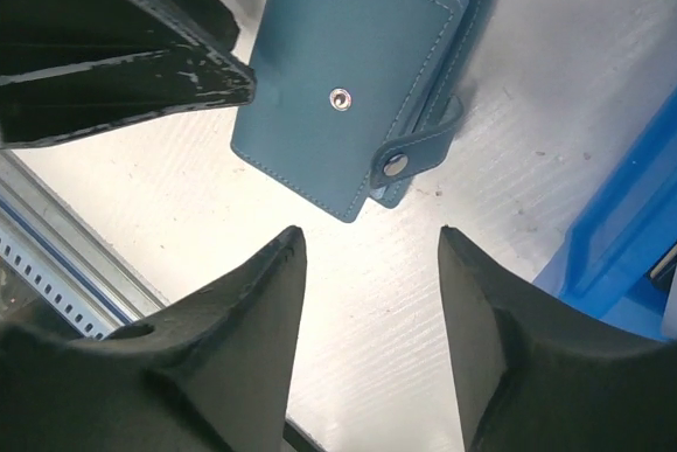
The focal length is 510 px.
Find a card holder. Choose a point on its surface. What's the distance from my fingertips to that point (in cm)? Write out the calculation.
Where the fingertips would meet: pixel (371, 236), depth ≈ 14.9 cm
Card holder: pixel (372, 20), depth ≈ 17.7 cm
Forward = object depth - fingertip depth = 17.7 - 14.9 = 2.8 cm
Right of the fingertips ≈ 0.0 cm
Down from the fingertips ≈ -7.3 cm
Total distance = √(forward² + right² + down²) = √(2.8² + 0.0² + (-7.3)²) = 7.8 cm
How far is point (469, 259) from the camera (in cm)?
11.4
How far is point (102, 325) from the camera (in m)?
0.390
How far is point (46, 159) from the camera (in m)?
0.317
